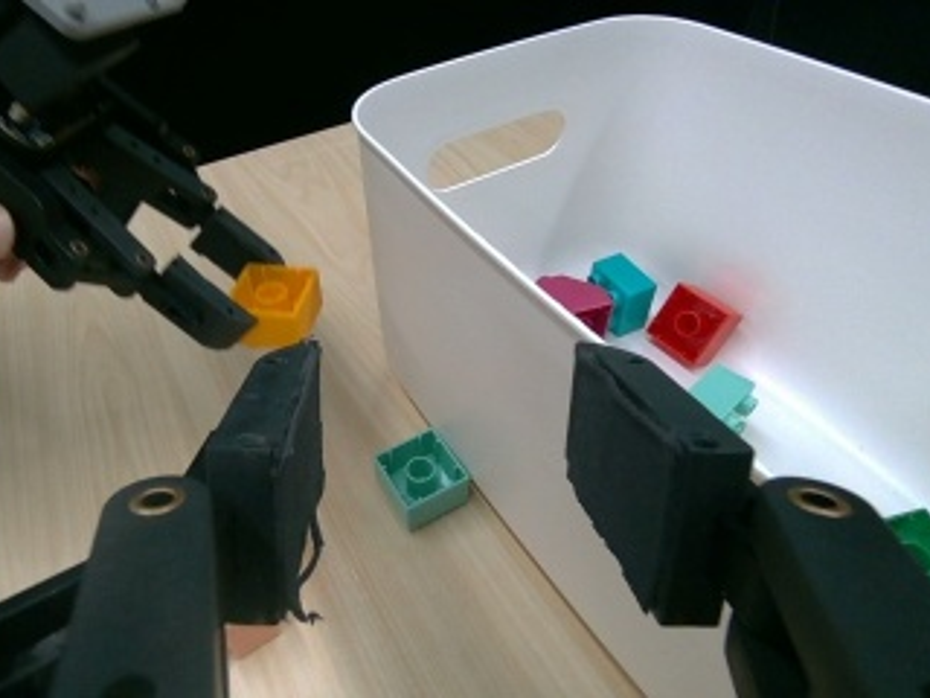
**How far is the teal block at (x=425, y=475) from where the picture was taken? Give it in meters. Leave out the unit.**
0.285

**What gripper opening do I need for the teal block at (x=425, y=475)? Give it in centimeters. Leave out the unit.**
3.5

